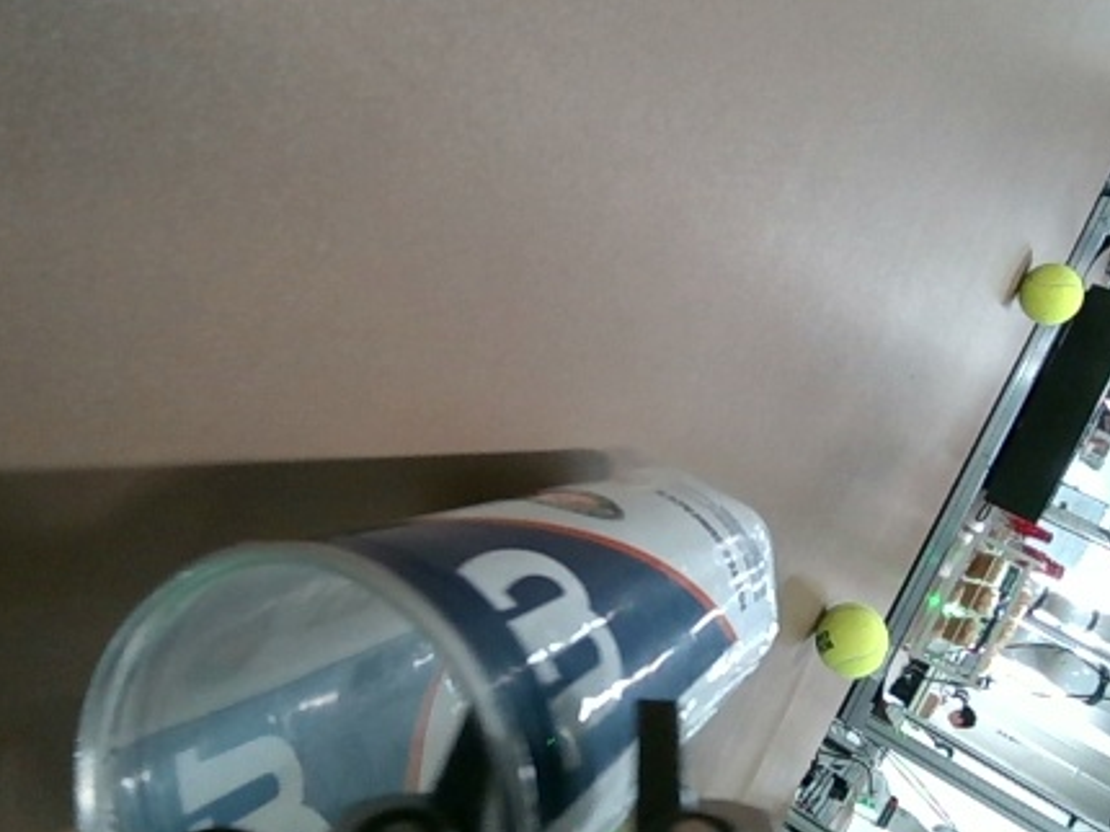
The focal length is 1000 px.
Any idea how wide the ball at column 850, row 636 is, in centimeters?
It's about 6.4 cm across.
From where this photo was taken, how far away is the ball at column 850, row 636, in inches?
Roughly 36.2 in from the viewpoint.
